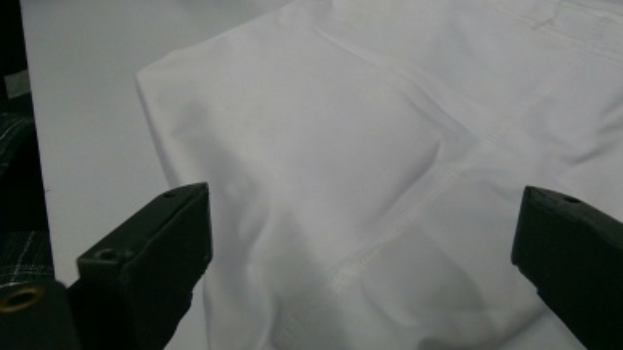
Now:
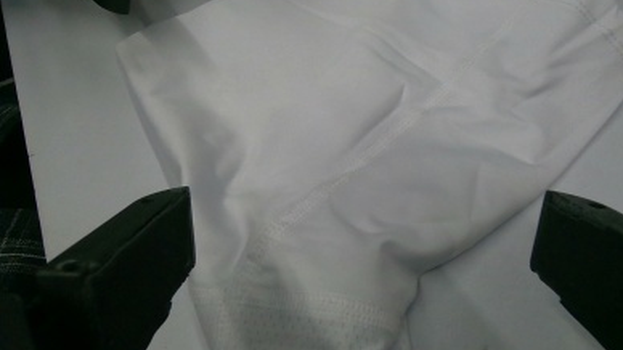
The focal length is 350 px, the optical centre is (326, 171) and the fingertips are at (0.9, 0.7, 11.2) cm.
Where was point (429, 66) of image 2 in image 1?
[467, 121]
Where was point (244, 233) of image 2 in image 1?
[269, 313]
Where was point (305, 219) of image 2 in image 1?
[335, 302]
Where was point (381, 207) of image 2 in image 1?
[416, 292]
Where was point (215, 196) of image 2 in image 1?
[238, 261]
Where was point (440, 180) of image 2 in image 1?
[479, 259]
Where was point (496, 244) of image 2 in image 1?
[538, 333]
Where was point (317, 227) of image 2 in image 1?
[348, 313]
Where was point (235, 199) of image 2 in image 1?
[259, 267]
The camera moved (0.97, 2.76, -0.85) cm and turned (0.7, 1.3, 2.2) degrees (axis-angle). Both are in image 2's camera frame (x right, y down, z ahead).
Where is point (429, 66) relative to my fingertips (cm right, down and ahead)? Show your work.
Same point in image 1: (467, 121)
Lens distortion: small
With the camera's turn undone = (467, 121) rotated by (-0.7, -1.3, -2.2) degrees = (456, 121)
Parallax in y = 121 - 66 = 55 px
Pixels from centre = 121 - 171 = -50 px
Depth = (focal length * move down - pixels from centre * move ahead) / parallax = (350 * 2.76 - (-50) * (-0.85)) / 55 = (966 - 42.5) / 55 = 923.5 / 55 = 16.8 cm
Right of the camera = (x - centre x) * depth / focal length = (429 - 326) * 16.8 / 350 = 4.9 cm
Down from the camera = (y - centre y) * depth / focal length = (66 - 171) * 16.8 / 350 = -5.0 cm
Offset = (right, down, depth) - fingertips = (4.9, -5.0, 16.8) - (0.9, 0.7, 11.2) = (4.0, -5.7, 5.6) cm
Between the fingers? no
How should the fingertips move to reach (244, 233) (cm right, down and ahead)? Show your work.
Same point in image 1: (269, 313)
Lens distortion: small
With the camera's turn undone = (269, 313) rotated by (-0.7, -1.3, -2.2) degrees = (266, 321)
Parallax in y = 321 - 233 = 88 px
Pixels from centre = 321 - 171 = 150 px
Depth = (focal length * move down - pixels from centre * move ahead) / parallax = (350 * 2.76 - 150 * (-0.85)) / 88 = (966 - (-127.5)) / 88 = 1093.5 / 88 = 12.4 cm
Right of the camera = (x - centre x) * depth / focal length = (244 - 326) * 12.4 / 350 = -2.9 cm
Down from the camera = (y - centre y) * depth / focal length = (233 - 171) * 12.4 / 350 = 2.2 cm
Offset = (right, down, depth) - fingertips = (-2.9, 2.2, 12.4) - (0.9, 0.7, 11.2) = (-3.8, 1.5, 1.2) cm
Between the fingers? no
